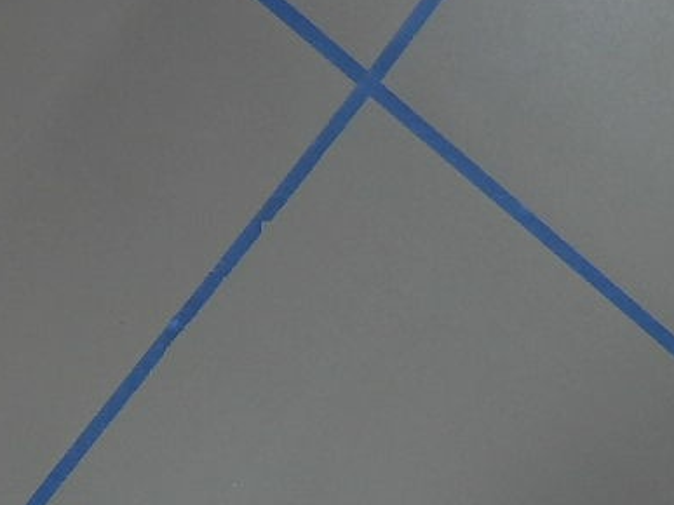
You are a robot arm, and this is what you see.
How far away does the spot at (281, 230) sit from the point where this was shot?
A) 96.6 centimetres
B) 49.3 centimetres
B) 49.3 centimetres
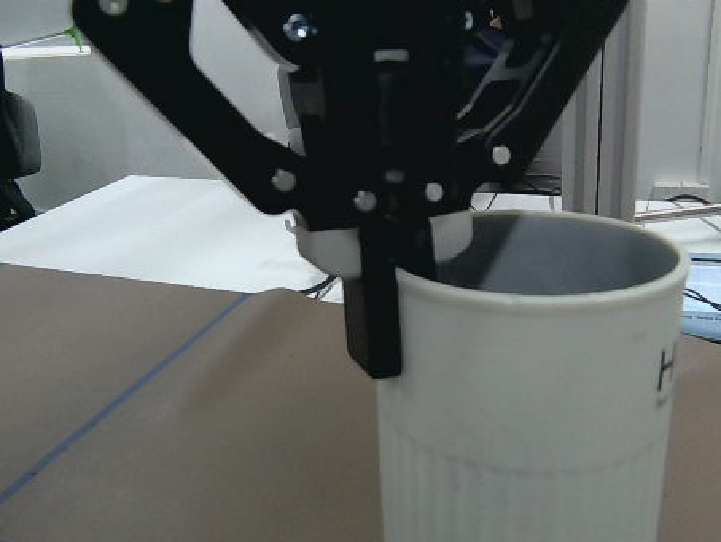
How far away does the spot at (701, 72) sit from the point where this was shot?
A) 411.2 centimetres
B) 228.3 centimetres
B) 228.3 centimetres
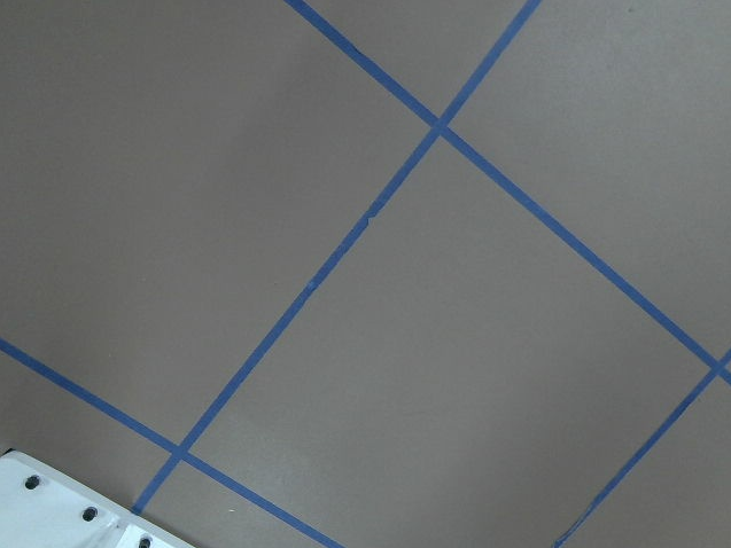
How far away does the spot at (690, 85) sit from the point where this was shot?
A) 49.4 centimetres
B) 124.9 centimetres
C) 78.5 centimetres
A) 49.4 centimetres
